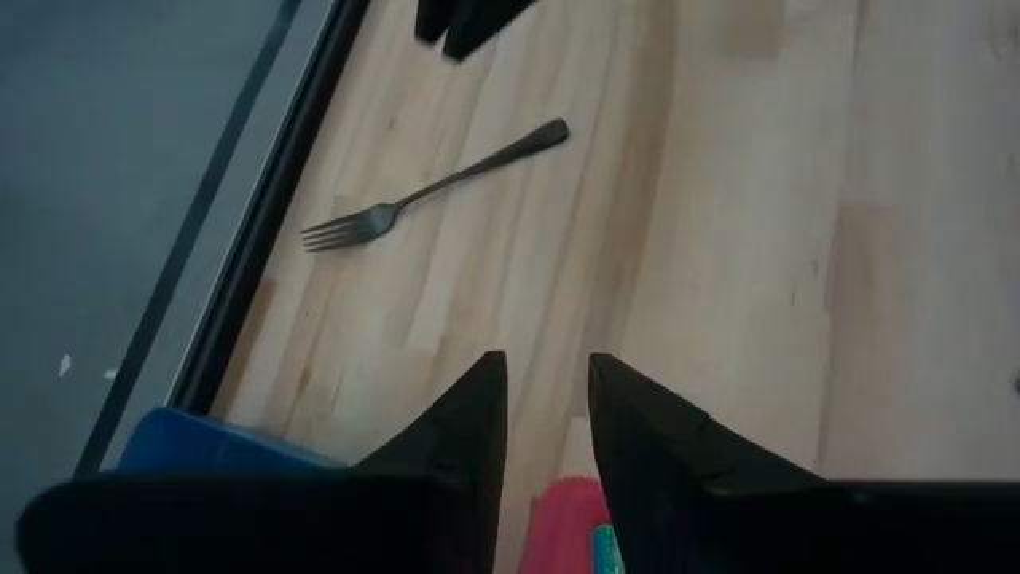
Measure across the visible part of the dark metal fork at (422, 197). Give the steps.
Actual size ≈ 21.4 cm
Endpoints: (306, 249), (568, 133)
Size in the image = √((568 - 306)² + (249 - 133)²) = 287 px
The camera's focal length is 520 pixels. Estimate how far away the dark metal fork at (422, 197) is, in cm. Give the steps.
Distance = focal length × actual size / size in the image = 520 × 21.4 / 287 = 38.8 cm
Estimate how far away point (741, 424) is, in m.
0.291
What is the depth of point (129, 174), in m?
1.640
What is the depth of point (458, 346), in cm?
34.1
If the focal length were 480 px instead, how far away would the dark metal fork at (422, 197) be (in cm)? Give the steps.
Distance = focal length × actual size / size in the image = 480 × 21.4 / 287 = 35.8 cm
